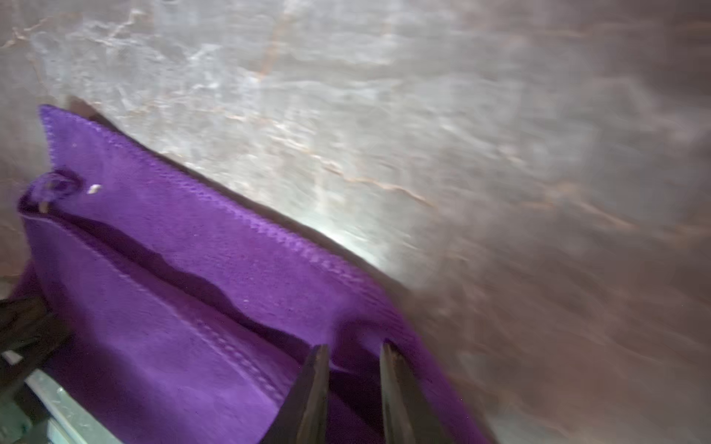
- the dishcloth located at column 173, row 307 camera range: 0.122 m
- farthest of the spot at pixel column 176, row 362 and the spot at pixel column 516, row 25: the spot at pixel column 176, row 362
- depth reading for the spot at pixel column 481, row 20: 0.076 m
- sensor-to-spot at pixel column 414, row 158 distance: 0.087 m
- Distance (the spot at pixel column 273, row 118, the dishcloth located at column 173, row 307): 0.098 m
